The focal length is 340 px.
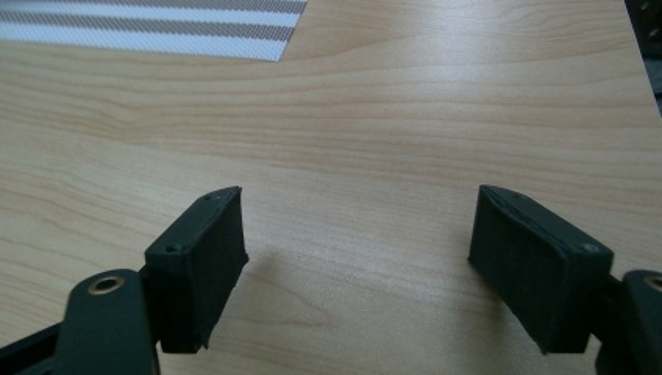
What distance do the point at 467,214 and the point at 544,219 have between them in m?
0.043

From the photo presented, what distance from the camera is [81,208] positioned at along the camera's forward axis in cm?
12.8

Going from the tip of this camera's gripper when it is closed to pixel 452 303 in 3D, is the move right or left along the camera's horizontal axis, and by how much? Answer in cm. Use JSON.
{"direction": "right", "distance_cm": 2.6}

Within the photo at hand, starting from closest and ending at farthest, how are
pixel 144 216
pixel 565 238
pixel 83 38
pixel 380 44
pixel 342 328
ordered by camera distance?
pixel 565 238, pixel 342 328, pixel 144 216, pixel 380 44, pixel 83 38

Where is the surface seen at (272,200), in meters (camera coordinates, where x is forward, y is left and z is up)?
(0.121, 0.021, -0.005)

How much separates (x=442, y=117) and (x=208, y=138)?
95mm

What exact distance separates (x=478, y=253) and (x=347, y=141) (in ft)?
0.206

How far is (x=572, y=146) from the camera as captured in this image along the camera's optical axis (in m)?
0.121

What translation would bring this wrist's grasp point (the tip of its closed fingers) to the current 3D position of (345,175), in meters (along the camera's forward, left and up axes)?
(0.011, 0.003, 0.011)

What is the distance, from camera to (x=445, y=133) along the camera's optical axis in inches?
5.08

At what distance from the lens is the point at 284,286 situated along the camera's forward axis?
10.6 cm

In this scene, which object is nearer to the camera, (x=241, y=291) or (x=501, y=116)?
(x=241, y=291)

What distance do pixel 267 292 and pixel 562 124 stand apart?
12.2 cm

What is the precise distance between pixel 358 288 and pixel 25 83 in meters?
0.194

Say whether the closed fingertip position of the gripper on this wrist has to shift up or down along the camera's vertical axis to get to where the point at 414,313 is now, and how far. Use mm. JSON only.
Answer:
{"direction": "down", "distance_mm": 30}

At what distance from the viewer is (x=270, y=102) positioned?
14.6 cm

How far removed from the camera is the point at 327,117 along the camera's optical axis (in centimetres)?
13.9

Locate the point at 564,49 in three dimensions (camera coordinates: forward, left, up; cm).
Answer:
(14.5, -10.1, 5.9)

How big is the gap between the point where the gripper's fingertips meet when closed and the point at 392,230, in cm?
1.4

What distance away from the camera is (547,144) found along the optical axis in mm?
122

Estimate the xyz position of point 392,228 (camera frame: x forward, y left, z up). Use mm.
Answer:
(112, -20, -14)

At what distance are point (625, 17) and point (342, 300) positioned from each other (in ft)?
0.575

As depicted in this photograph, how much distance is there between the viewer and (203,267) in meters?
0.069

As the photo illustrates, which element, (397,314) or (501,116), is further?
(501,116)

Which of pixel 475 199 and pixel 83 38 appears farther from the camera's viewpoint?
pixel 83 38

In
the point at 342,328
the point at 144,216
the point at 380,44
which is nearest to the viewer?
the point at 342,328

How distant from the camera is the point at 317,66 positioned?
15.5cm
